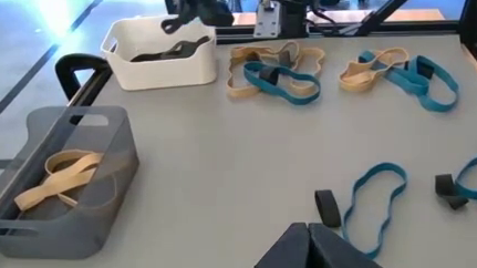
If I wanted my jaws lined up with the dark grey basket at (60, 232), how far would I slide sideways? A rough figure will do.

left 0.23m

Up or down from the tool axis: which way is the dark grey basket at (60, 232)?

down

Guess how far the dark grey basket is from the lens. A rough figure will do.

around 0.37m

